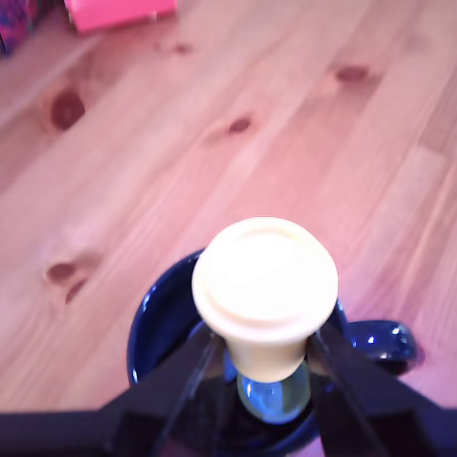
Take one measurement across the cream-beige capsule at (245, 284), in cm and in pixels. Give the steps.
Real span ≈ 3.4 cm
Edge pixels: (199, 256), (317, 328)
Span in the image = √((317 − 199)² + (328 − 256)²) = 138 px
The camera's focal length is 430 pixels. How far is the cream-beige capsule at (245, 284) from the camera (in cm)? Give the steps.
Depth = focal length × real span / span in the image = 430 × 3.4 / 138 = 10.6 cm
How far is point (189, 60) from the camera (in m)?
0.367
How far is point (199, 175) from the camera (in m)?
0.309
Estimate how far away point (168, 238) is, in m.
0.284
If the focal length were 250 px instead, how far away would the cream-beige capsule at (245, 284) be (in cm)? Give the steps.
Depth = focal length × real span / span in the image = 250 × 3.4 / 138 = 6.2 cm
